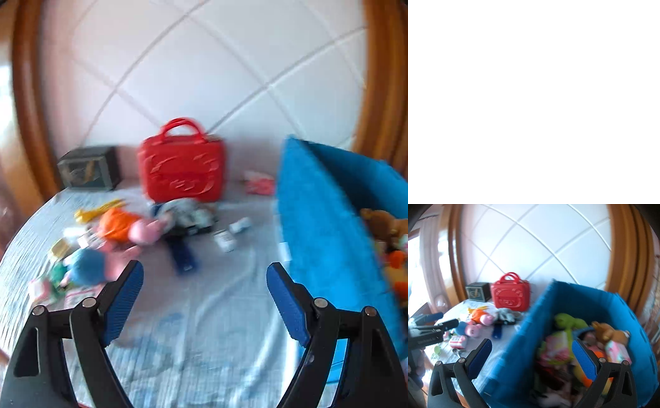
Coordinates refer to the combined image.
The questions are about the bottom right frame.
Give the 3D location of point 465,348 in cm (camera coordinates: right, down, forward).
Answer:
(-41.2, 23.1, 46.4)

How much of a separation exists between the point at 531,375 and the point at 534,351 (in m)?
0.091

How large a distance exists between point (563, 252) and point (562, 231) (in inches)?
6.93

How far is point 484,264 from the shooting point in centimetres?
81.9

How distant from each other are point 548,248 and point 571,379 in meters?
0.785

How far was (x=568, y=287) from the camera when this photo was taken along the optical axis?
1.645 ft

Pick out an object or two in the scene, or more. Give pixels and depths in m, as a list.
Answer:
- brown bear (608, 331): 0.266 m
- green plush (568, 321): 0.491 m

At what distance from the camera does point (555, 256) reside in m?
0.635

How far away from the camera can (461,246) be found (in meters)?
0.717

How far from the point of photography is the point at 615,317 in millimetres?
359

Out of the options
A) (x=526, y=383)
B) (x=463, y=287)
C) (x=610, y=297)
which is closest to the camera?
(x=526, y=383)

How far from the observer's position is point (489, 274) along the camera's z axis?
2.833 feet

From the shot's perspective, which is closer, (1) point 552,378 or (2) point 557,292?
(1) point 552,378

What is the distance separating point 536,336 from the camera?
27.1 cm

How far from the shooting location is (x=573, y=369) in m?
0.240

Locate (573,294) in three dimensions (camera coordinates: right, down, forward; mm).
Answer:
(230, -97, 503)

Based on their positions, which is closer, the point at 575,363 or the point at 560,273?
the point at 575,363

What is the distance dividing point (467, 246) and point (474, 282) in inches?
18.20
